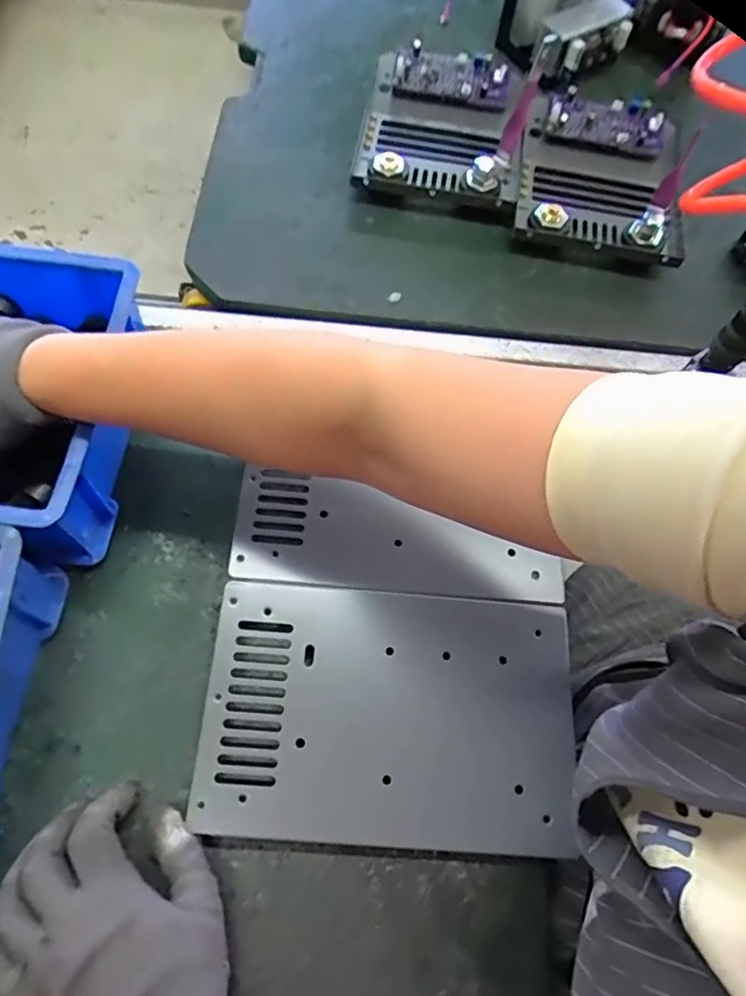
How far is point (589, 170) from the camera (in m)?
0.57
